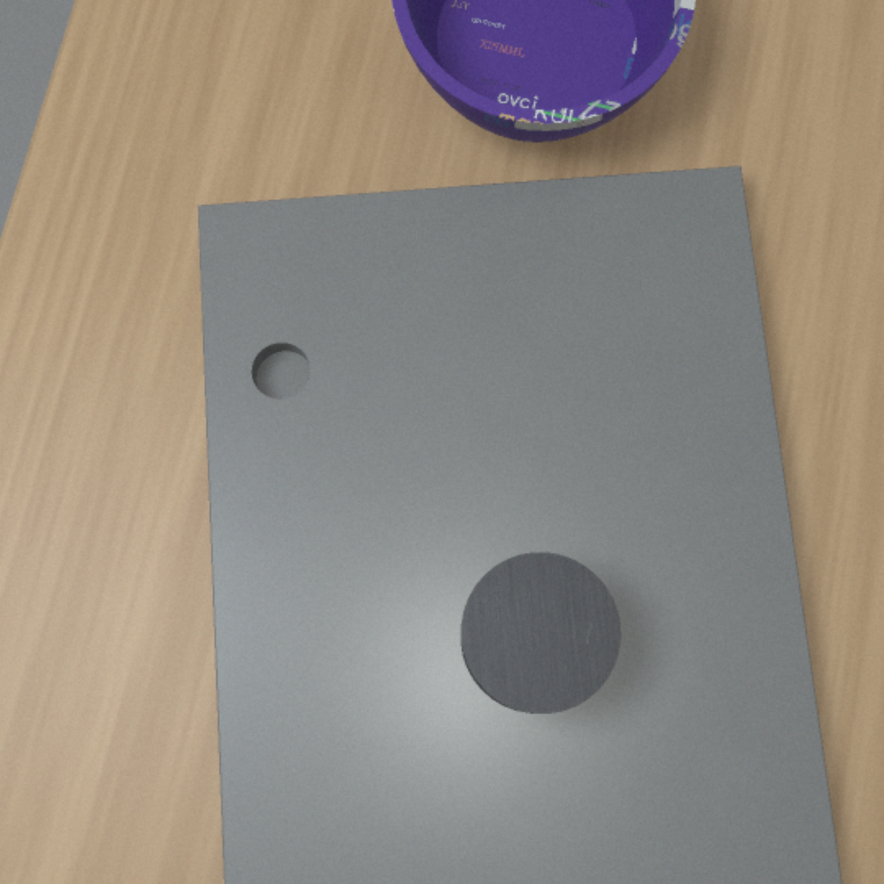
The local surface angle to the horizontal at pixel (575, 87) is 0°.
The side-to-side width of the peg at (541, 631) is 4 cm.
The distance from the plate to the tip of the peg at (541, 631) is 2 cm.
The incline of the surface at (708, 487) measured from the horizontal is 0°.
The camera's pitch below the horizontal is 78°.
